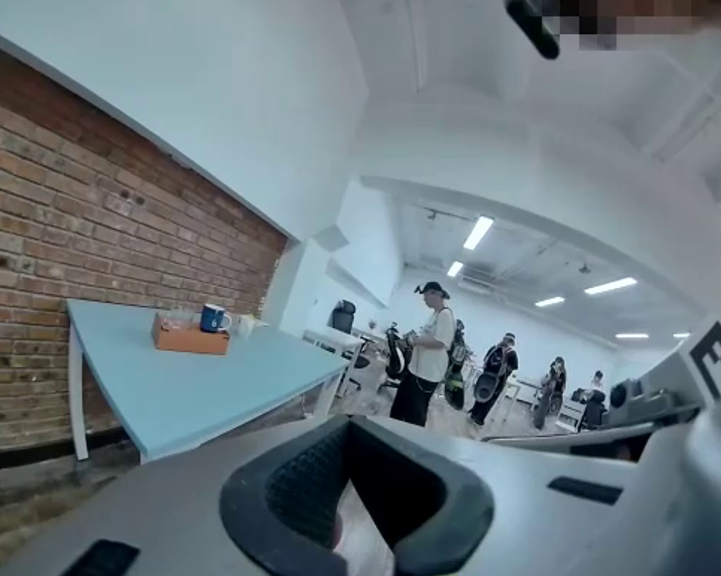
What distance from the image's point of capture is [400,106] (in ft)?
5.889

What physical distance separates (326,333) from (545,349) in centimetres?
599.0

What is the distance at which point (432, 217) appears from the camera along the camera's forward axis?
365.6 cm

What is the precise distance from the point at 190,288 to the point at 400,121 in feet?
6.742

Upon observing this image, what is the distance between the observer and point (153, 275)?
78.1 cm

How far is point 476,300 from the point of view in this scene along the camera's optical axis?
548.4cm

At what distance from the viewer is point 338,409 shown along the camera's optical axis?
221.0 cm

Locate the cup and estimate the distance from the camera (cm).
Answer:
[212, 320], 65.5 cm

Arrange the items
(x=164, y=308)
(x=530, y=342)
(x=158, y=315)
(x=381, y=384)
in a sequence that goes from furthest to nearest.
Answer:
(x=530, y=342) > (x=381, y=384) > (x=164, y=308) > (x=158, y=315)

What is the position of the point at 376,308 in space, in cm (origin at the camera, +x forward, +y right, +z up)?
(520.5, 38.4, -46.5)

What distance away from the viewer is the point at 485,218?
2860 mm

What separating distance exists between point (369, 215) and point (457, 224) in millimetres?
1757

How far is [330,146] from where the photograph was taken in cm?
158.7

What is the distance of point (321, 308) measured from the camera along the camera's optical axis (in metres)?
2.633

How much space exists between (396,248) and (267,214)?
12.493 ft

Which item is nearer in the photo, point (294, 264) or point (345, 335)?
point (294, 264)

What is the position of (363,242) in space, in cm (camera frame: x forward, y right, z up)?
(290.1, 4.1, 58.9)

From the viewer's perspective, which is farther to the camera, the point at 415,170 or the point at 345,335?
the point at 345,335
